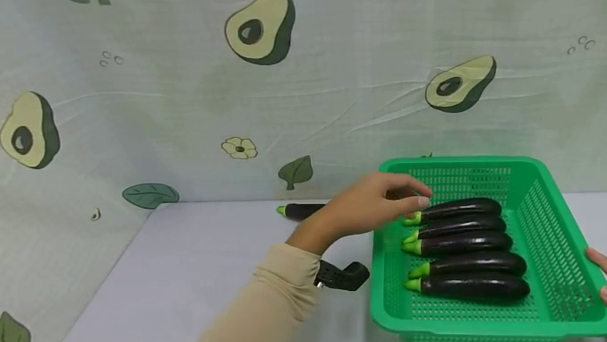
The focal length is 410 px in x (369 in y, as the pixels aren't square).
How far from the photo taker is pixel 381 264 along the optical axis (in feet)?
1.612

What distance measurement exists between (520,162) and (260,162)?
433 mm

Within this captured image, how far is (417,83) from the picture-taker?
56.3 cm

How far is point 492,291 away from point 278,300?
1.026ft

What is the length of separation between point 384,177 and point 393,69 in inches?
7.18

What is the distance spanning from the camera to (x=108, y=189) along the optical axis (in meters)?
0.729

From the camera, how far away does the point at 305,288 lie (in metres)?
0.411

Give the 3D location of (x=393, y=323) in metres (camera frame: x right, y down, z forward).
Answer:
(0.097, 0.185, 0.426)

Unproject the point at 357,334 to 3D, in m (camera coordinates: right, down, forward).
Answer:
(0.069, 0.237, 0.518)

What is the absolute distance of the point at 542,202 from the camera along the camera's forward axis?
559 mm

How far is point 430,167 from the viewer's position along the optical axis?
2.183 ft

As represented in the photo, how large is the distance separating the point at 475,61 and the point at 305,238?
13.41 inches

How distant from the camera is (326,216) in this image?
44.3 cm

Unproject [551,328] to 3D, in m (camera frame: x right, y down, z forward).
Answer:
(0.251, 0.178, 0.375)

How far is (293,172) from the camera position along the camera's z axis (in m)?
0.732

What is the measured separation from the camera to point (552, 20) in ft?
1.537

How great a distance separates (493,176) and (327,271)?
39.0 cm

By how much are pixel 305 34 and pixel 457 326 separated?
1.390 feet
